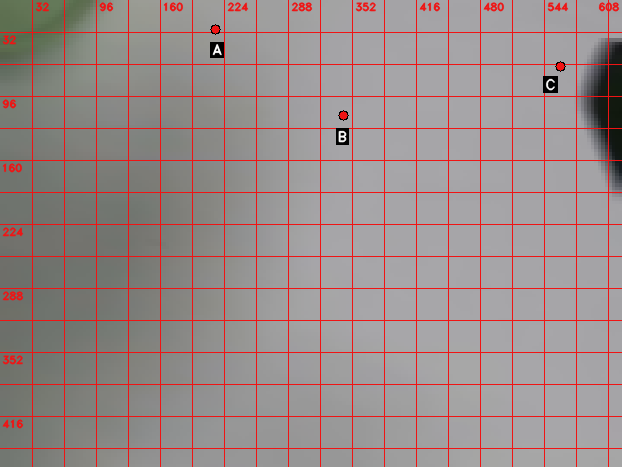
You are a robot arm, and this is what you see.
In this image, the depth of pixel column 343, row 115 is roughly 12.0 inches.
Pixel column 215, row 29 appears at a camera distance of 11.7 inches.
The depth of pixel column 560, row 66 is 13.0 inches.
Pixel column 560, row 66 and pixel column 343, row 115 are 2.9 inches apart.
